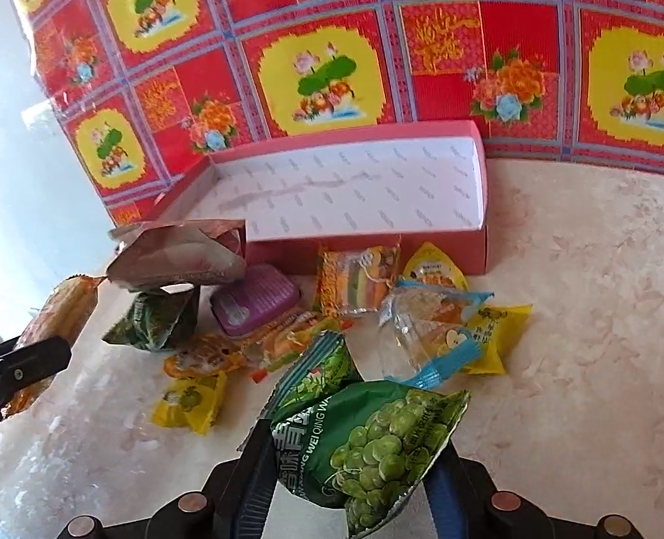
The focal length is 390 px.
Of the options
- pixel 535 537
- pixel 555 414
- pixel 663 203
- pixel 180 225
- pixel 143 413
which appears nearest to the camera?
pixel 535 537

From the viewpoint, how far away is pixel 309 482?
9.5cm

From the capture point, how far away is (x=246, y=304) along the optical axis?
0.679ft

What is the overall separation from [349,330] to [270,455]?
4.37 inches

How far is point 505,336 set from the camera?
0.169m

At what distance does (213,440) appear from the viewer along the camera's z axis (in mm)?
168

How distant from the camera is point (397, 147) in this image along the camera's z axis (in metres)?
0.349

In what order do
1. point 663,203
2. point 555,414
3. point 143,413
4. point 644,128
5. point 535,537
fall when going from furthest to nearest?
point 644,128 > point 663,203 > point 143,413 > point 555,414 > point 535,537

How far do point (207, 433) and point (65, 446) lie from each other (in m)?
0.111

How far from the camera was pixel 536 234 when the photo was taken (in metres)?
0.231

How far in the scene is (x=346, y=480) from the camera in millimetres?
89

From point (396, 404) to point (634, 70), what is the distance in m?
0.345

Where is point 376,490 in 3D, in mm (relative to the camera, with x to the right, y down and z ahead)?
(11, 54, 84)

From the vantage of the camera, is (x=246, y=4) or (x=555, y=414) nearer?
(x=555, y=414)

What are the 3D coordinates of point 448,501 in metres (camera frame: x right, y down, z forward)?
(0.026, 0.051, 0.072)

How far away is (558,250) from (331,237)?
0.142m

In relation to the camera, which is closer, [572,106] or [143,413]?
[143,413]

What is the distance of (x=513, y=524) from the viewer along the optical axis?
5.8 cm

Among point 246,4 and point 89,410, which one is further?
point 246,4

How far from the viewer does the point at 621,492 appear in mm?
100

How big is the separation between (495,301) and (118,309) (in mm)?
274

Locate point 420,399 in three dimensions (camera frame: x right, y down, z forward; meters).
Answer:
(0.023, 0.034, 0.096)
